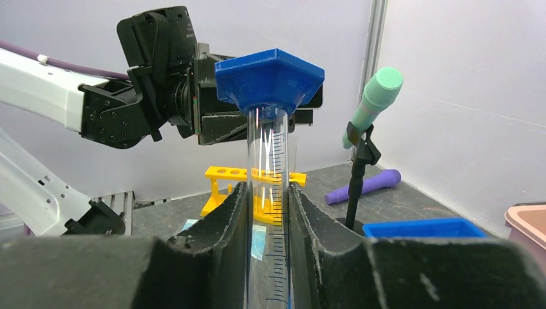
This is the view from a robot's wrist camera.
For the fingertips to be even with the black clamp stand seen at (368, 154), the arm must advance 206 mm.
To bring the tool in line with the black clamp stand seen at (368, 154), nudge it right.
